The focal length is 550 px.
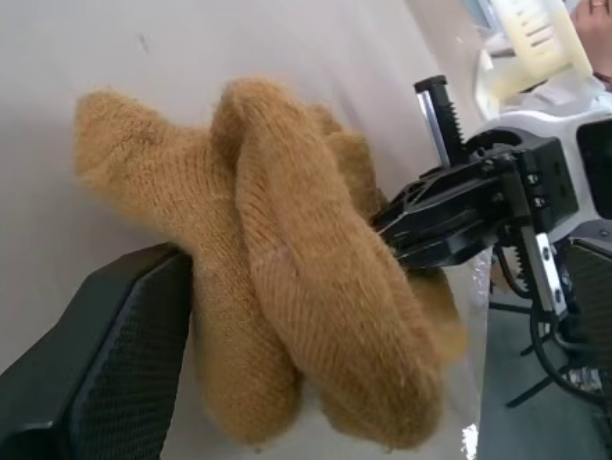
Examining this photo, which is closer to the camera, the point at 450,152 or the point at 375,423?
the point at 375,423

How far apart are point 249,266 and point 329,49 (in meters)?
0.198

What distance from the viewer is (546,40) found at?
0.430 meters

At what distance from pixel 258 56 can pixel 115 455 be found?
6.62 inches

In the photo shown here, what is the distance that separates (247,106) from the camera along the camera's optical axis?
92 millimetres

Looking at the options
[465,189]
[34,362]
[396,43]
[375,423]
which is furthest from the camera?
[396,43]

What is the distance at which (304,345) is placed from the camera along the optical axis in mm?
84

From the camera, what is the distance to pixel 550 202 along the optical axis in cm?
20.2

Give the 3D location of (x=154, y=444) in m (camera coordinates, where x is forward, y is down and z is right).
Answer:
(0.077, 0.030, -0.021)

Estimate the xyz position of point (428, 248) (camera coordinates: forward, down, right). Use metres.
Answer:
(0.191, 0.006, 0.043)

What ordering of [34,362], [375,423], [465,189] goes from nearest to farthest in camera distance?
1. [34,362]
2. [375,423]
3. [465,189]

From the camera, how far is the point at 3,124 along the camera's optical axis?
0.357 feet

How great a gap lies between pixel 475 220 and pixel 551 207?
0.033 m

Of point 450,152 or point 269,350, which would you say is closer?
point 269,350

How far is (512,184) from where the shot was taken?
19.7 cm

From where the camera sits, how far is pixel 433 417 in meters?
0.087

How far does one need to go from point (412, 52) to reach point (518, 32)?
0.115 metres

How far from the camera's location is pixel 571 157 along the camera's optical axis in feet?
0.687

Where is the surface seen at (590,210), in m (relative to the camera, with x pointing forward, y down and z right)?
(0.211, -0.008, 0.113)

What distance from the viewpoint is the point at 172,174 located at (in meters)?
0.095

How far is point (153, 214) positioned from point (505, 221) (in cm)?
15.2

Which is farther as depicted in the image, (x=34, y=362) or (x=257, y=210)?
(x=257, y=210)

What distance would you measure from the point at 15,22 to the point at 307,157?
80mm
